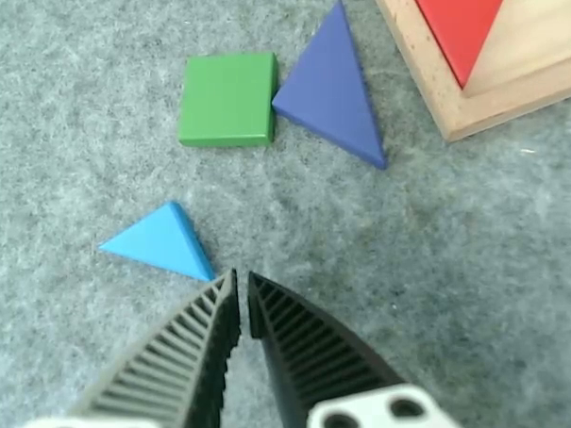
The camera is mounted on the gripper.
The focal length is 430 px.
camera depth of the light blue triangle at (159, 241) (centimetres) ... 16.4
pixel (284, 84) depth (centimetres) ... 16.9
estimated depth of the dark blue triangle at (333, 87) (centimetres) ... 16.5
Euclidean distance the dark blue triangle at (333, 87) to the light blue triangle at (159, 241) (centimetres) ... 8.9
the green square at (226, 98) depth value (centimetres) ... 17.1
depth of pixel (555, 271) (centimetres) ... 15.0
